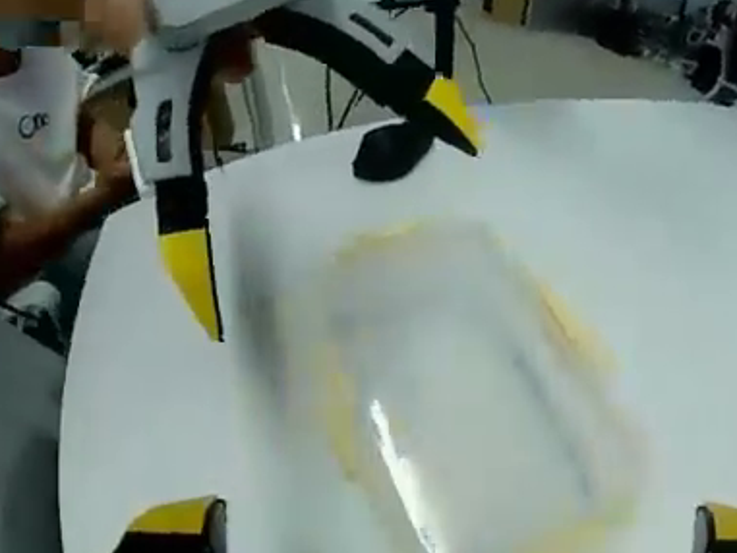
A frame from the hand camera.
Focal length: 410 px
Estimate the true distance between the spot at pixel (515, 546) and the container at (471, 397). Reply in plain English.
The distance is about 9.4 cm.
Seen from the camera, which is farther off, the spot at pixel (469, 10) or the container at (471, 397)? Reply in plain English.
Looks like the spot at pixel (469, 10).
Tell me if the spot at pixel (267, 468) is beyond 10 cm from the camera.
yep
